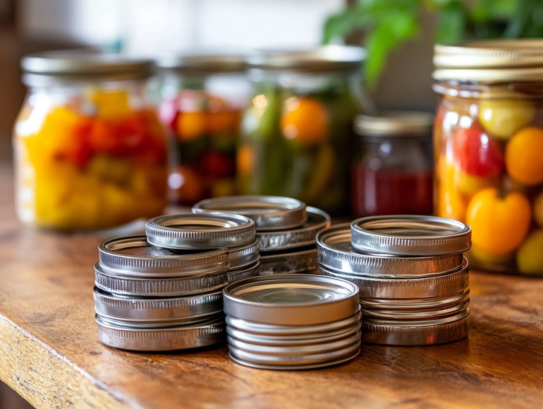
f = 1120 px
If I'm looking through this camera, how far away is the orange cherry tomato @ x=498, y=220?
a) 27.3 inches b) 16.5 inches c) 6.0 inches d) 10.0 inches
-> a
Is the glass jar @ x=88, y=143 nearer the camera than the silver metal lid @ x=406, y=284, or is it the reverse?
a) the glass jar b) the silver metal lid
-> b
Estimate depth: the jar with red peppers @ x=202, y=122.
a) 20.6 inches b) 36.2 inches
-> b
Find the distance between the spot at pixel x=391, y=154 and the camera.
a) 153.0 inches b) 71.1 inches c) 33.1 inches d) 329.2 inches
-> c
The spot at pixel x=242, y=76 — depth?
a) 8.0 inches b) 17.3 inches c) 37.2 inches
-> c
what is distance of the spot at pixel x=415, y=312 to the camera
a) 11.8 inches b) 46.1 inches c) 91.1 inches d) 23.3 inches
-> d
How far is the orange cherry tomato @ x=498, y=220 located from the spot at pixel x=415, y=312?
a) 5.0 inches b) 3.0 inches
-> a
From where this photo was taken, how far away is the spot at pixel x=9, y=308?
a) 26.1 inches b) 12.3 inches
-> a
